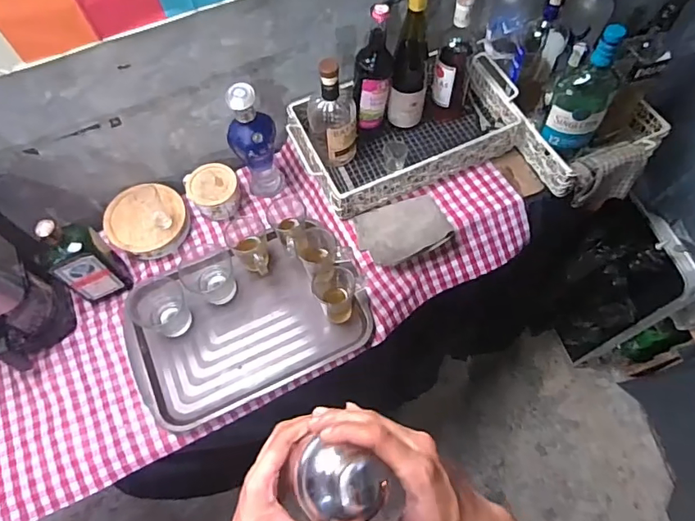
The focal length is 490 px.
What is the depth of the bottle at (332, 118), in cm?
92.1
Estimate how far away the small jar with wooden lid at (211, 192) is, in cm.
99.6
